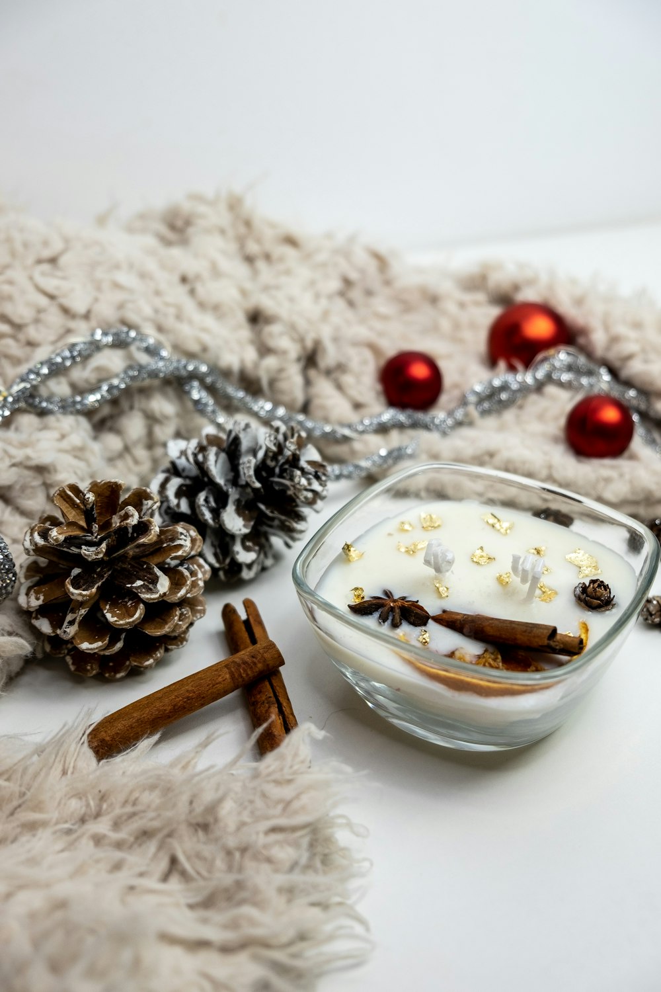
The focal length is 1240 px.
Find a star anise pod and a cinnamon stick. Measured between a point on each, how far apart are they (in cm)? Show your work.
Star anise pod: pixel (392, 609), depth ≈ 40.2 cm
Cinnamon stick: pixel (180, 698), depth ≈ 41.2 cm
Difference across the image ≈ 7.6 cm
Depth difference = 41.2 − 40.2 = 1.0 cm
Distance = √(difference across the image² + depth difference²) = √(7.6² + 1.0²) = 7.7 cm
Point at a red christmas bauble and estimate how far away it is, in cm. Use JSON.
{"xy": [525, 333], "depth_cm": 57.6}
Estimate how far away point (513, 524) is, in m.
0.447
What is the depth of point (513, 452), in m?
0.518
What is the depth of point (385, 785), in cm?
39.7
